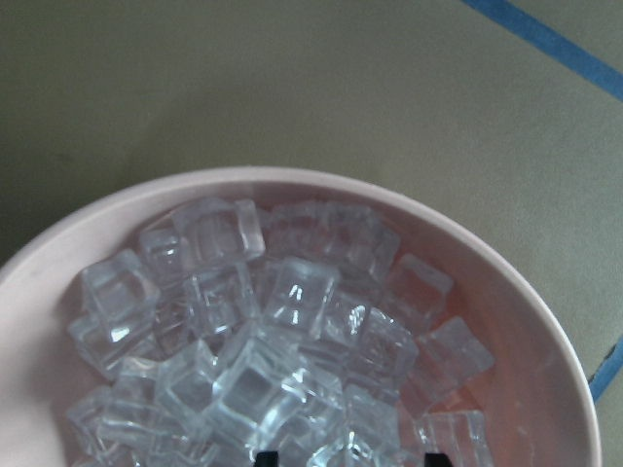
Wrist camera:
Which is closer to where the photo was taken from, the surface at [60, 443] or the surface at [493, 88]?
The surface at [60, 443].
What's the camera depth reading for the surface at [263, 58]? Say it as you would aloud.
Twenty-one centimetres.
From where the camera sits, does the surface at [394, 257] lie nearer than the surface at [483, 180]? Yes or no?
Yes.
